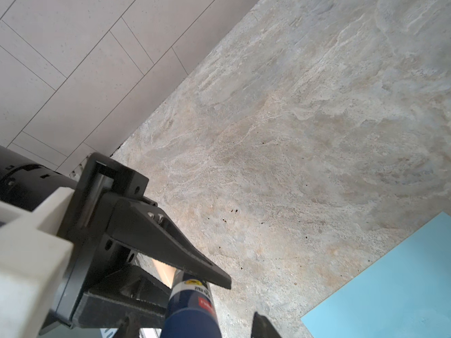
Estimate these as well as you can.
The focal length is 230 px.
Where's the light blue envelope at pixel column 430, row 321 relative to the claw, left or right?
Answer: Right
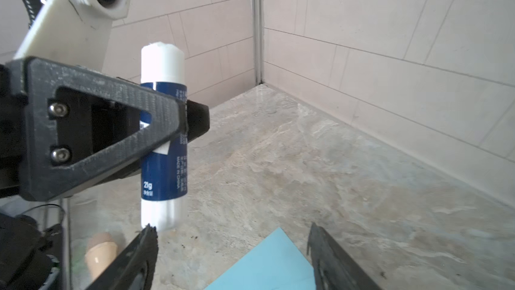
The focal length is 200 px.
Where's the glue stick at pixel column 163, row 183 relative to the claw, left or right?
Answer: Left
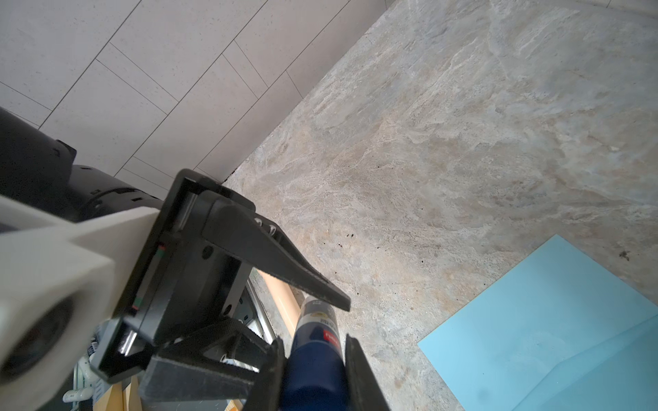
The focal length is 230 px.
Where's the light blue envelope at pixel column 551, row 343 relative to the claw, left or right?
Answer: Right
